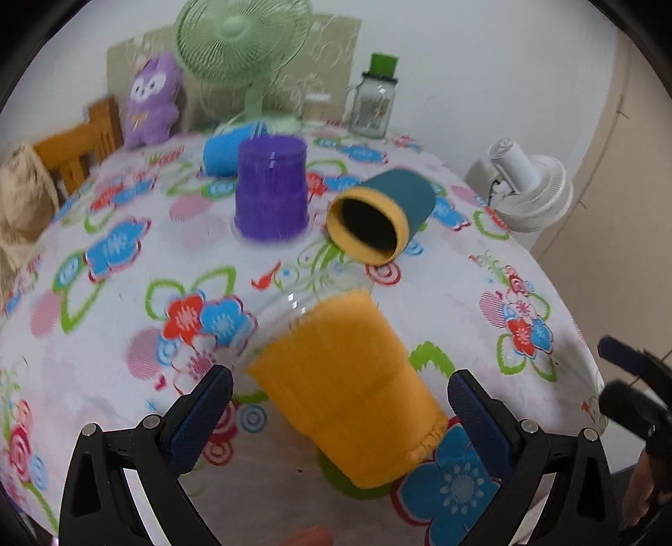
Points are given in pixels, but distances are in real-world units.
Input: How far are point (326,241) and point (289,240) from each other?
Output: Looks like 0.032 m.
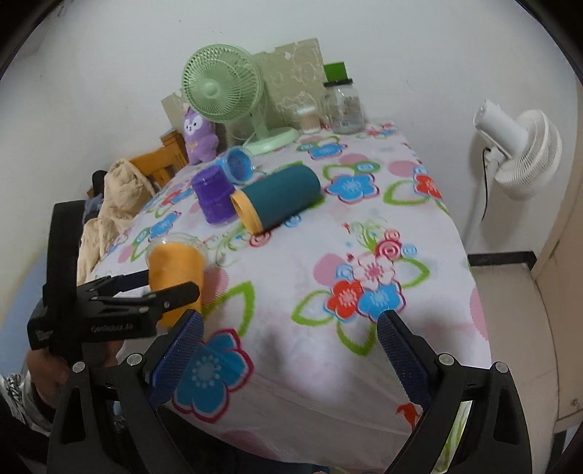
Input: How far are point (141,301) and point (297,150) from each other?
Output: Looks like 0.463 m.
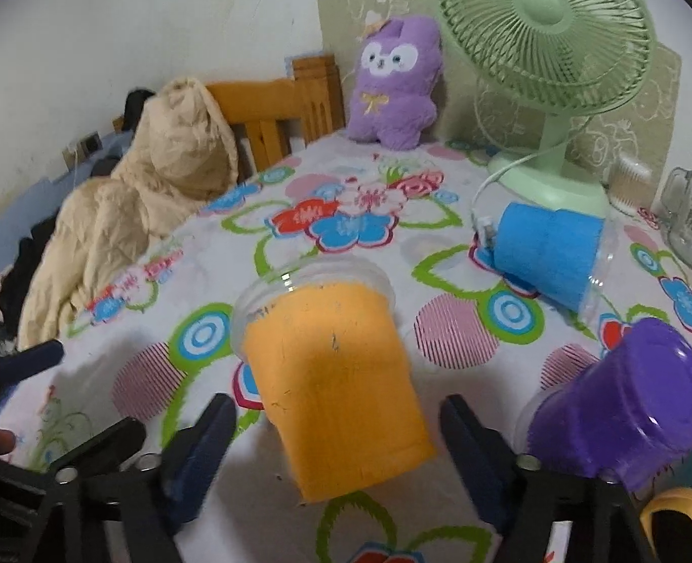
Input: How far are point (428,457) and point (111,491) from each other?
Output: Looks like 0.100 m.
